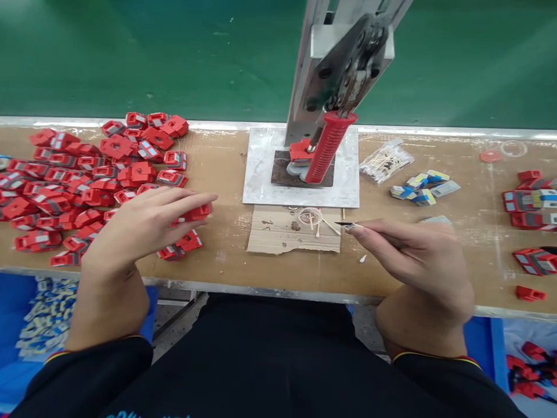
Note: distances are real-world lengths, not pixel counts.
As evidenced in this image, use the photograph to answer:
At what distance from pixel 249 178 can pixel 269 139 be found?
0.358 feet

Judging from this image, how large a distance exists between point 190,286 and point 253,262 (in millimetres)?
125

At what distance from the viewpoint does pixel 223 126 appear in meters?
0.360

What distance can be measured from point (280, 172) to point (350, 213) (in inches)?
6.28

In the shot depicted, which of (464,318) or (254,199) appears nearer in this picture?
(464,318)

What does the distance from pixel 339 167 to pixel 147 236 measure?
0.321 meters

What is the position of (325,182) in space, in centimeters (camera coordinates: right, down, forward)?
(7.3, -5.4, 29.7)

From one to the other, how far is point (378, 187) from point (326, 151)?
229mm

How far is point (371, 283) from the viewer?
0.321m

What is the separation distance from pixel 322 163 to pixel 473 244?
1.173 ft

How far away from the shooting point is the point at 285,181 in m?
0.302

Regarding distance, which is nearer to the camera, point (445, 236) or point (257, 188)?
point (445, 236)

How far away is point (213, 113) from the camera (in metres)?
0.369

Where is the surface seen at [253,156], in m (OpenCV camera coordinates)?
(-0.047, -0.129, 0.333)

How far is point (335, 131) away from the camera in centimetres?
15.0

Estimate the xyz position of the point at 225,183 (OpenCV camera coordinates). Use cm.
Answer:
(-10.3, -6.6, 34.2)

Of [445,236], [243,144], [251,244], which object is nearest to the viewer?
[445,236]

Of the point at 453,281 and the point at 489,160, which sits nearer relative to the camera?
the point at 453,281

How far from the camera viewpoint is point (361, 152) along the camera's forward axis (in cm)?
36.3

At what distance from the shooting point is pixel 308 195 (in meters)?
0.322

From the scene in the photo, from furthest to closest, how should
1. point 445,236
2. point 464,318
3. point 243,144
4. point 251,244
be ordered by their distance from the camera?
point 243,144
point 251,244
point 464,318
point 445,236

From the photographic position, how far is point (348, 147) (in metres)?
0.343

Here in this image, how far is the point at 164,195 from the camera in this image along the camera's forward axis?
7.48 inches
